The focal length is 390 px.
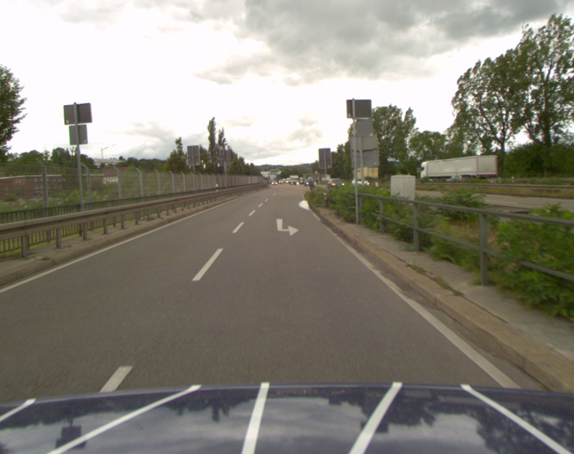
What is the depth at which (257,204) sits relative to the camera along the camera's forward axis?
27.2 m

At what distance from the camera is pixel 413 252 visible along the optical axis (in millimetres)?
7968

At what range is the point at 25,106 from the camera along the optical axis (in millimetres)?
8680

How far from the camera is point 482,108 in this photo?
229ft

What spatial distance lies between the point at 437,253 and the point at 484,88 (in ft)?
233

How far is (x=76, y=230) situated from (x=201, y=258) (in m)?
4.91

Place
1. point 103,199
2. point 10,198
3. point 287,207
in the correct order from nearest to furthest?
point 10,198
point 103,199
point 287,207

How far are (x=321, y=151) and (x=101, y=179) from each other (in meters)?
15.1

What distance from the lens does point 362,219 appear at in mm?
12737

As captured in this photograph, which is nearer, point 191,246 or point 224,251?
point 224,251

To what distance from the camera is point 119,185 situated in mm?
15011

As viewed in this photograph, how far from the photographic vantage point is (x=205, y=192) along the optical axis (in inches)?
1154

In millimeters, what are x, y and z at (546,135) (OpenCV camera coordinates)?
(37176, -13330, 57482)

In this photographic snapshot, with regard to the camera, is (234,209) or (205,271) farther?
(234,209)

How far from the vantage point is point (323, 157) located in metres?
25.4

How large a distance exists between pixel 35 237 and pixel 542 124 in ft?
220

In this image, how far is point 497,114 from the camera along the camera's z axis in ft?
219

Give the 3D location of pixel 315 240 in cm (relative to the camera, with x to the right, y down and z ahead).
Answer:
(78, 37, 1157)

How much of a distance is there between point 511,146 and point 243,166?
48.6 metres

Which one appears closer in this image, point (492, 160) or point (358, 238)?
point (358, 238)

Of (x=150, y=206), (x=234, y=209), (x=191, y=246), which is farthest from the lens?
(x=234, y=209)

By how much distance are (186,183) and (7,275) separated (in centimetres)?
1838

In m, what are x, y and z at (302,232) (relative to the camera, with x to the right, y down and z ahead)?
(0.46, 0.14, 13.34)
